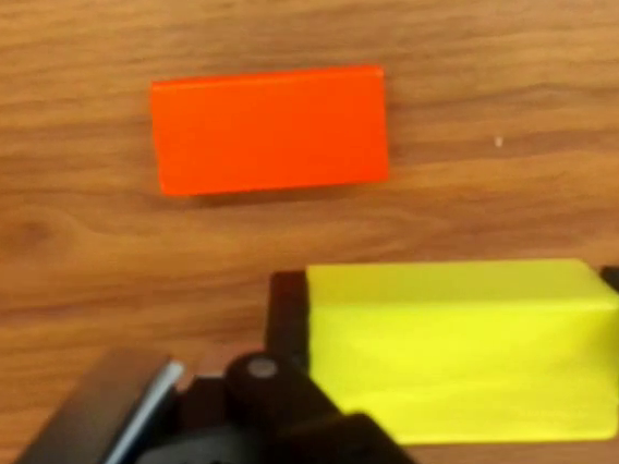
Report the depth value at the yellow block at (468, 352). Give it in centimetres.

14.9cm.

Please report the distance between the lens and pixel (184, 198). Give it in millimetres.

237mm.

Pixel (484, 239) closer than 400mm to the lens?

Yes.

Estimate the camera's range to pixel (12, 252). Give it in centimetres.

24.3cm.

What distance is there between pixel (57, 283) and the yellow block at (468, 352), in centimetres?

14.3cm.

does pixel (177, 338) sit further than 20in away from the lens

No.

